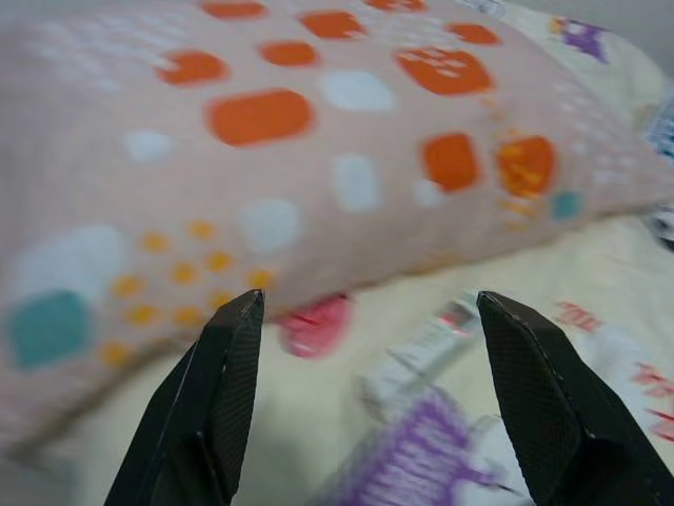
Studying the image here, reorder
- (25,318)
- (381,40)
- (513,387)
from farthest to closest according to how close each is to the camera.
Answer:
1. (381,40)
2. (25,318)
3. (513,387)

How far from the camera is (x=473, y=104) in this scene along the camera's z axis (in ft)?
1.225

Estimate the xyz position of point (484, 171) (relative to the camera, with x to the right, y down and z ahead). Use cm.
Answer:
(13.0, -7.2, 36.7)

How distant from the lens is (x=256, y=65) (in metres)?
0.335

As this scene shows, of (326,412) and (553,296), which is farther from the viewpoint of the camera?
(553,296)

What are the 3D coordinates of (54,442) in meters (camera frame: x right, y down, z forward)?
(-0.205, 0.136, 0.310)

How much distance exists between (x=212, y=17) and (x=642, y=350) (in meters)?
0.500

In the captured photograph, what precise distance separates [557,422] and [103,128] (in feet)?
1.016

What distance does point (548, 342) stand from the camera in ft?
0.274

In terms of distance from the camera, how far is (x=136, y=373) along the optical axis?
11.95 inches

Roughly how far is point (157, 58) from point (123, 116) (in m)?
0.070

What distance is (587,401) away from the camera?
7.0 cm

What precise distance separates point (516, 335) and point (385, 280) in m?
0.284

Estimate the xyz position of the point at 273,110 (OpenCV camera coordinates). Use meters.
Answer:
(-0.046, -0.107, 0.312)

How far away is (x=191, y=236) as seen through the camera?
0.880 ft

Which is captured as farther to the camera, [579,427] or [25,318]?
[25,318]

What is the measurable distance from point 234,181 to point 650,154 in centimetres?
45.7

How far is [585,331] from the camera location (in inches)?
15.64

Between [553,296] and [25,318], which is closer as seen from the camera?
[25,318]

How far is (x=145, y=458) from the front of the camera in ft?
0.207

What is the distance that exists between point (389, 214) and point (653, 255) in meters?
0.334

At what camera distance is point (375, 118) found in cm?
33.3

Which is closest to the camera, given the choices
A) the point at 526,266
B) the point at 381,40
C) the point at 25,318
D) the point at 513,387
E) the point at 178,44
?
the point at 513,387
